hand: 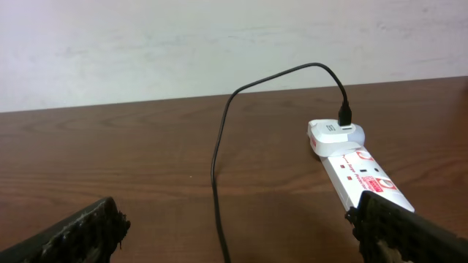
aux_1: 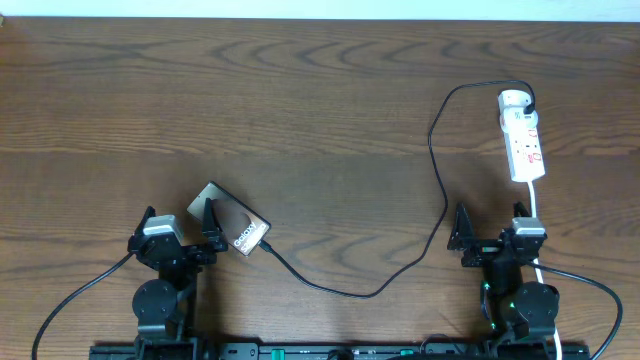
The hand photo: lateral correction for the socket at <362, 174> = 16.4 centimeters to the right
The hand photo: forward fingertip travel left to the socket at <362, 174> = 17.9 centimeters
